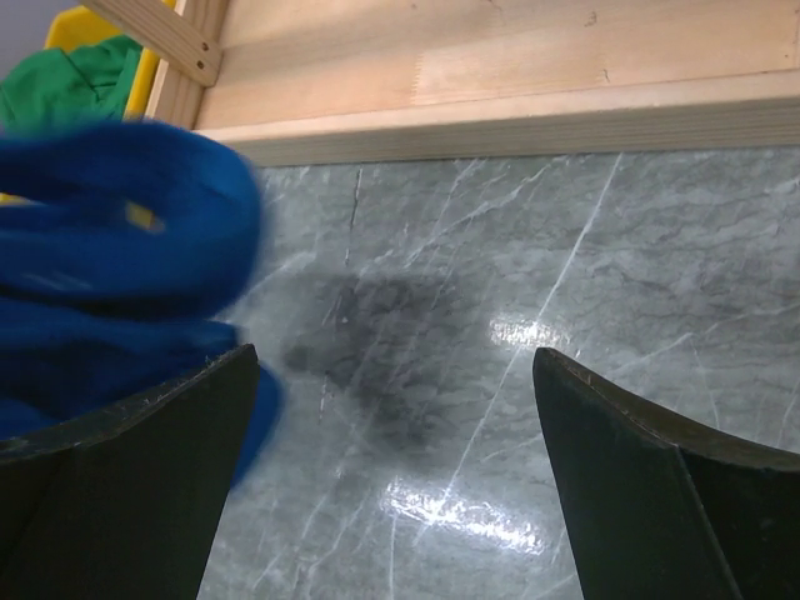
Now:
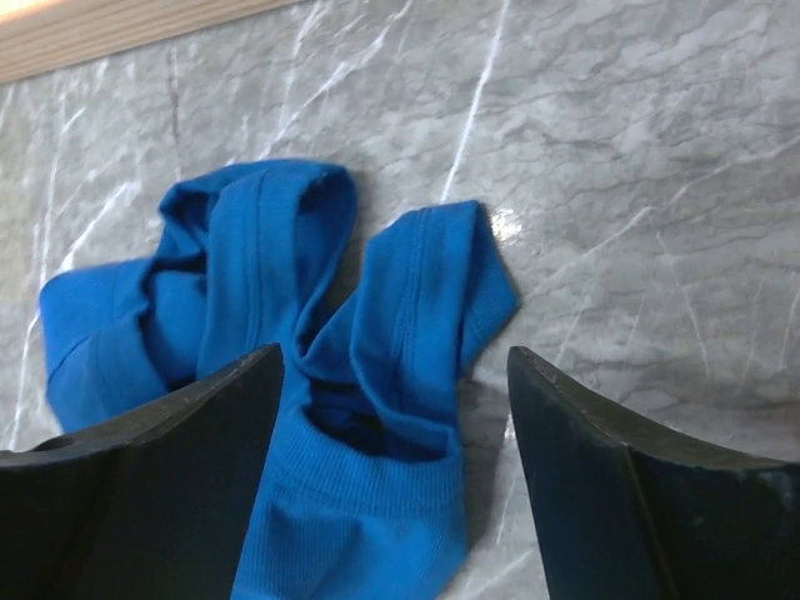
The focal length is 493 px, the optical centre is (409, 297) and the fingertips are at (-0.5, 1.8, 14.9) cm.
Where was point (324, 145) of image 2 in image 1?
[463, 253]
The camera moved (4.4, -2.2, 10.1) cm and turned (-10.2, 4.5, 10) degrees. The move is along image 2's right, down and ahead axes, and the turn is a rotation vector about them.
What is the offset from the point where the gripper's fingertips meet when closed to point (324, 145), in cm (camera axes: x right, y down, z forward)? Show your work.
Same point in image 1: (463, 253)
Lens distortion: small
With the camera's turn undone = (463, 253) rotated by (10.2, -4.5, -10) degrees = (409, 157)
Disparity in x = 409 - 324 = 85 px
Pixels from centre = 409 - 409 = 0 px
Depth = (focal length * move right - pixels from centre * move ahead) / disparity = (493 * 4.4 - 0 * 10.1) / 85 = (2169.2 - 0) / 85 = 2169.2 / 85 = 25.5 cm
Right of the camera = (x - centre x) * depth / focal length = (324 - 409) * 25.5 / 493 = -4.4 cm
Down from the camera = (y - centre y) * depth / focal length = (145 - 297) * 25.5 / 493 = -7.9 cm
Offset = (right, down, depth) - fingertips = (-4.4, -7.9, 25.5) - (-0.5, 1.8, 14.9) = (-3.9, -9.7, 10.6) cm
Is that point where the fingertips would close? no
